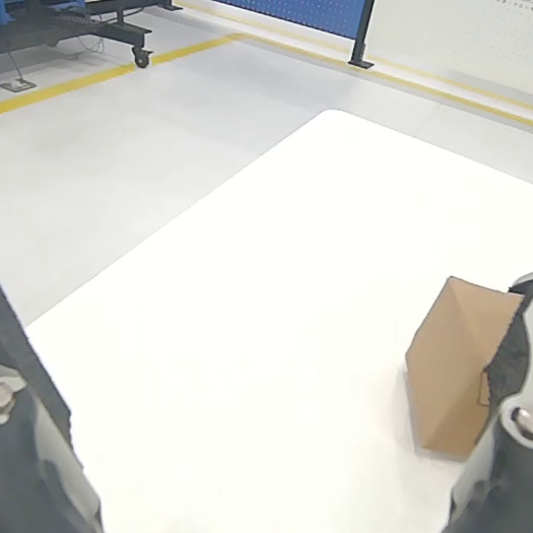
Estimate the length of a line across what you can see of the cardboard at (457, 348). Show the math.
True size ≈ 10.9 cm
Edges: (429, 450), (475, 284)
Apparent size = √((475 - 429)² + (450 - 284)²) = 172 px
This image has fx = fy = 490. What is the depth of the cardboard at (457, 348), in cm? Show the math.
Depth = focal length · true size / apparent size = 490 · 10.9 / 172 = 31.1 cm
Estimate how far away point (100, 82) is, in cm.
226.6
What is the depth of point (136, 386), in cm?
31.5
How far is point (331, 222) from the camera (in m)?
0.513
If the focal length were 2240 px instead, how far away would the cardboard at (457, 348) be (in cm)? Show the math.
Depth = focal length · true size / apparent size = 2240 · 10.9 / 172 = 142.0 cm
